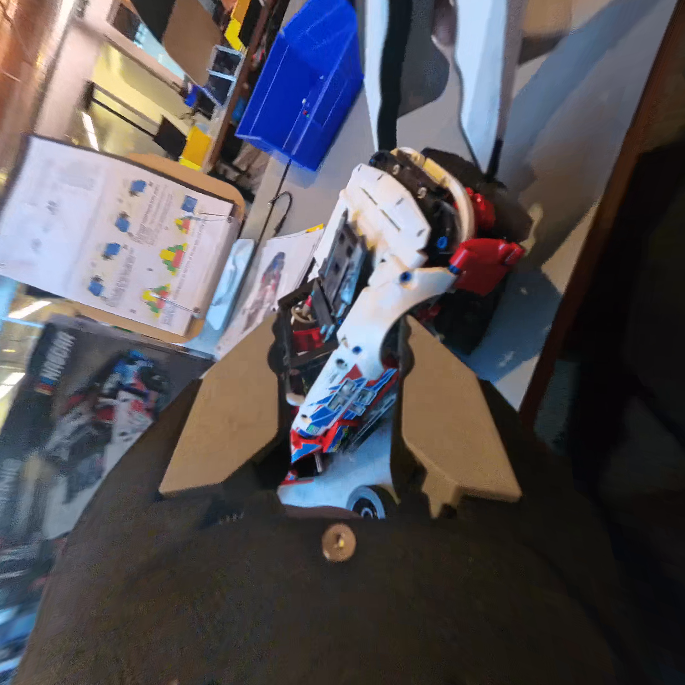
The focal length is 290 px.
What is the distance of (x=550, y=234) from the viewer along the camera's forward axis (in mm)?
186

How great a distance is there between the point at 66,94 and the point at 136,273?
7.104 metres

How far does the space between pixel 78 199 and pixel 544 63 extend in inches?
29.33

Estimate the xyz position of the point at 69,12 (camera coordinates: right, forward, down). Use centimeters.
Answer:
(-428.0, 450.3, -516.8)

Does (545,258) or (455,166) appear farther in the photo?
(545,258)

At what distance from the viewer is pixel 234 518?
0.214 ft

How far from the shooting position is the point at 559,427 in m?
0.257

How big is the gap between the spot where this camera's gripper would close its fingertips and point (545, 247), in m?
0.145

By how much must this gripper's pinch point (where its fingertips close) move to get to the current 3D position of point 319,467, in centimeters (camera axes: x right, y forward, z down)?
(-2.1, 12.2, 13.5)

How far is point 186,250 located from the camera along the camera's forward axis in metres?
0.567

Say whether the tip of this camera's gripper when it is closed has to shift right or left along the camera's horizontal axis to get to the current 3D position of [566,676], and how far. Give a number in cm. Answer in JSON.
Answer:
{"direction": "right", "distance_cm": 2.9}

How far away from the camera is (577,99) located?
0.650ft

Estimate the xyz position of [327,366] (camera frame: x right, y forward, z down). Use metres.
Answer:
(-0.010, 0.182, 0.015)

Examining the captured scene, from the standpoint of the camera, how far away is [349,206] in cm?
18.8

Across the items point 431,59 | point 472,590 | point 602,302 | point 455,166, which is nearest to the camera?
point 472,590

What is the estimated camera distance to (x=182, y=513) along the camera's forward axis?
5.8 centimetres

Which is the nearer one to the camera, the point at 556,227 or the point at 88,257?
the point at 556,227

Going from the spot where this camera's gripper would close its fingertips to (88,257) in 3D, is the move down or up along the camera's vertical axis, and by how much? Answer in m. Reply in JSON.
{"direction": "up", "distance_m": 0.145}

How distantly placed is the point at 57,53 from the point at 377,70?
25.349 ft

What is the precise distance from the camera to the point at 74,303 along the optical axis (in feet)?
1.767

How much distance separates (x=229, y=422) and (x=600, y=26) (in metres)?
0.340

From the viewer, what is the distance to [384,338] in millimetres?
148

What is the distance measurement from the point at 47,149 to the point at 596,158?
886 millimetres

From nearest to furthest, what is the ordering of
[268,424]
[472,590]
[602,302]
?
[472,590] → [268,424] → [602,302]

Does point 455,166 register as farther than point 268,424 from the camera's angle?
Yes

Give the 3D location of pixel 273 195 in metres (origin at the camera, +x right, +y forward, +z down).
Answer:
(-0.157, 0.651, -0.333)

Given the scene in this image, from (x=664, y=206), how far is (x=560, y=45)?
5.66 inches
